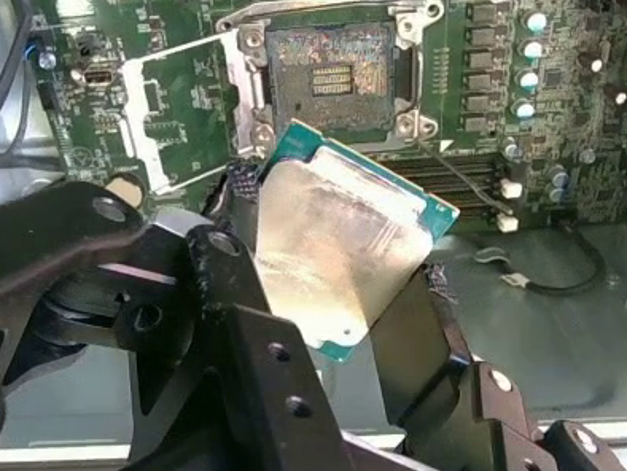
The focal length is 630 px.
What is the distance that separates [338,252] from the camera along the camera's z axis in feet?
0.48

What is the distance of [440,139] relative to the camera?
1.067 feet

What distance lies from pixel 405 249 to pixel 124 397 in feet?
0.53

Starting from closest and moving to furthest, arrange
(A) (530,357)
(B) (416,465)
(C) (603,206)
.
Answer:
(B) (416,465) → (A) (530,357) → (C) (603,206)

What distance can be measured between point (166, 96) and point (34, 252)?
9.46 inches

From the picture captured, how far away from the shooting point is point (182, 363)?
0.319ft

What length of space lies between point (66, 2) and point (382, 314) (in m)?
0.22

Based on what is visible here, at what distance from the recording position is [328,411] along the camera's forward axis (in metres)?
0.08

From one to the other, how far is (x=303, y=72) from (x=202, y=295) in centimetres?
22.4

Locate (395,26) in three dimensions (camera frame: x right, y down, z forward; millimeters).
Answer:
(36, -93, 292)

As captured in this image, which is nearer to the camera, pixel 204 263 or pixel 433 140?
pixel 204 263

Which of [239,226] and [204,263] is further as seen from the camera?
[239,226]

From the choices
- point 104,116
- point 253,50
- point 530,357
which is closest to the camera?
point 530,357

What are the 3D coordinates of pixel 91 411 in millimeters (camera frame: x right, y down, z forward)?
(-90, 71, 247)

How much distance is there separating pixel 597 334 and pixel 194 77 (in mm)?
219

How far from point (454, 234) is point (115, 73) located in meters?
0.20

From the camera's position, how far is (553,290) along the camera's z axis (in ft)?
1.01

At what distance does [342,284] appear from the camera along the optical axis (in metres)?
0.15

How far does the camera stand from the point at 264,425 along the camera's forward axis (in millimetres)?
71

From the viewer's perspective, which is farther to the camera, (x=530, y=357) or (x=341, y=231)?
(x=530, y=357)

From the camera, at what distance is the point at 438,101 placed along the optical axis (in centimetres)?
31.5

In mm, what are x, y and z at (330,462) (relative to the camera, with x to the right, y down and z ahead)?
(2, 26, 71)

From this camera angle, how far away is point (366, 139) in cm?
32.2
